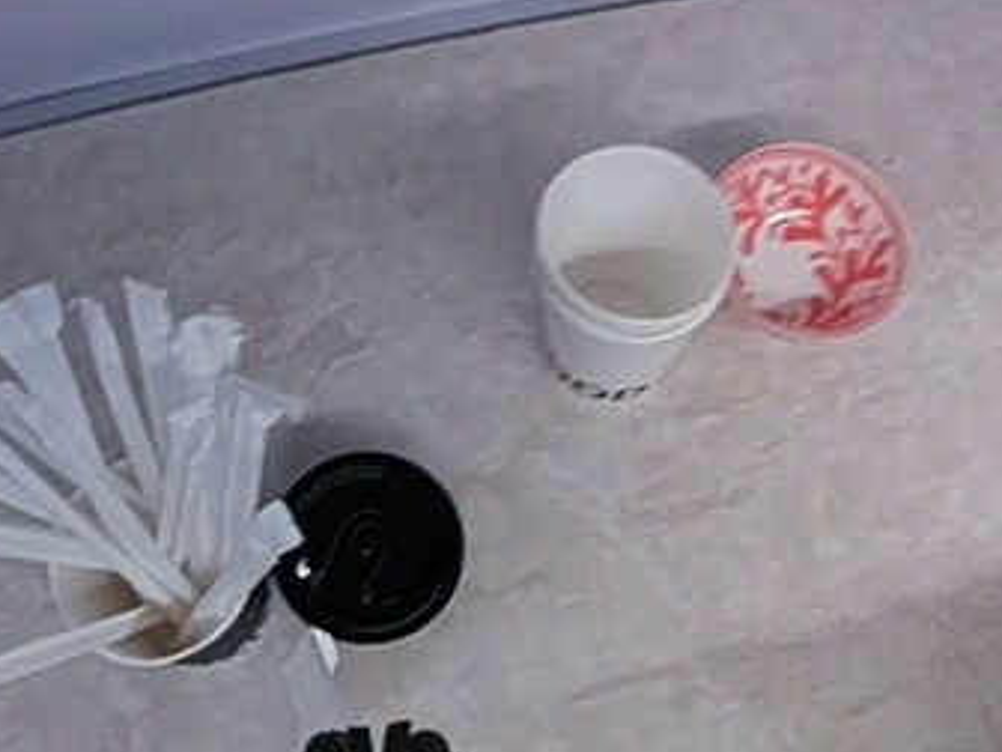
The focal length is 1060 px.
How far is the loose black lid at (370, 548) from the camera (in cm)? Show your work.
True span ≈ 8.9 cm
Endpoints: (360, 641), (382, 455)
Span in the image = √((382 − 360)² + (641 − 455)²) = 187 px
Distance from the camera = focal length × true span / span in the image = 1060 × 8.9 / 187 = 50.4 cm
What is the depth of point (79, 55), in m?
0.67
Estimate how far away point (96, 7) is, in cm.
63.9
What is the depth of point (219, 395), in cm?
33.4
